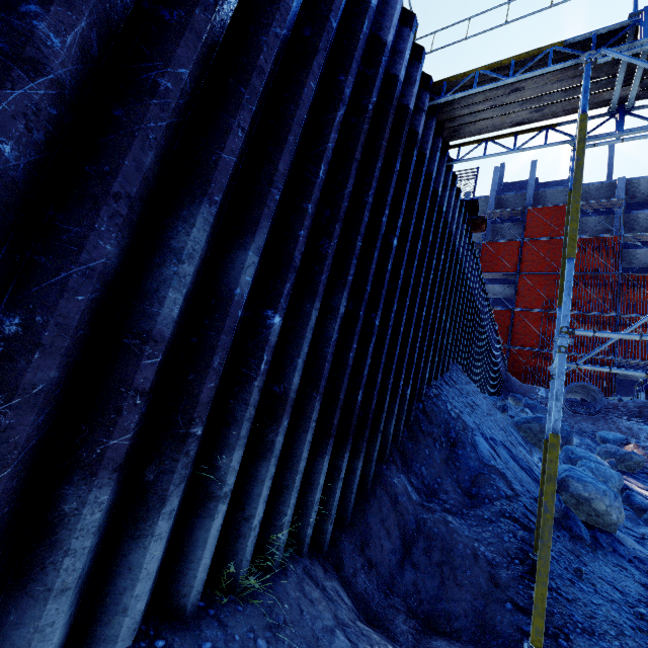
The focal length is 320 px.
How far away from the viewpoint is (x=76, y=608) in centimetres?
190

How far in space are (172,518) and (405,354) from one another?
445cm

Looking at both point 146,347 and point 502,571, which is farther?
point 502,571

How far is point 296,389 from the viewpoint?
325 centimetres

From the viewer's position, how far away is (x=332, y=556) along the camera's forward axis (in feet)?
13.2

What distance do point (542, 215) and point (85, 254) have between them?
42.5 meters

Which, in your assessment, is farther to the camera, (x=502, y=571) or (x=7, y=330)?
(x=502, y=571)

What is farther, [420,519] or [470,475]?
[470,475]

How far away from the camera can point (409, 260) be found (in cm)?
576

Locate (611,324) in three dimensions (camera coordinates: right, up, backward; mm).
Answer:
(26689, -47, -30125)

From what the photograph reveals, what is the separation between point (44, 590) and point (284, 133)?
3449 millimetres

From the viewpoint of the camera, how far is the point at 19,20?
144 cm

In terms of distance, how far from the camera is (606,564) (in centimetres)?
495

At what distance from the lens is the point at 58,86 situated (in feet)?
5.12

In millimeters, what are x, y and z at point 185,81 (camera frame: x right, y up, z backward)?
(-874, 1533, -2049)

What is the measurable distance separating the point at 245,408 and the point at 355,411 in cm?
204

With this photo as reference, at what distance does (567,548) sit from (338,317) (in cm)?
501

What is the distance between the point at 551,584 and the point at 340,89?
634 cm

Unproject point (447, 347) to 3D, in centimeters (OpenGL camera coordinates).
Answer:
(320, -62, -843)

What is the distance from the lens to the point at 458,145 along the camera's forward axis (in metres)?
6.78

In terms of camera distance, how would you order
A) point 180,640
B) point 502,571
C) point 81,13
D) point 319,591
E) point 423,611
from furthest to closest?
point 502,571 → point 423,611 → point 319,591 → point 180,640 → point 81,13

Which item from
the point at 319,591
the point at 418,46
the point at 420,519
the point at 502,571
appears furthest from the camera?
the point at 418,46

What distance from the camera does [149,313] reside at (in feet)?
6.61
